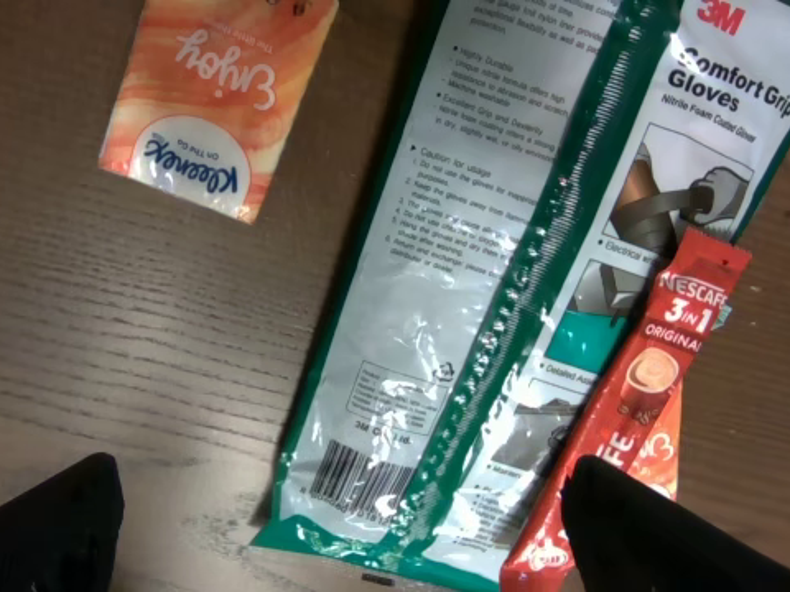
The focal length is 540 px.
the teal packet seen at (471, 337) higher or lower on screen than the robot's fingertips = higher
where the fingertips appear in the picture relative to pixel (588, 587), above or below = above
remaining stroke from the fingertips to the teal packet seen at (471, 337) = 9.9 centimetres
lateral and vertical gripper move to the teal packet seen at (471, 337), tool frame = 5.0 centimetres to the right, 2.8 centimetres down
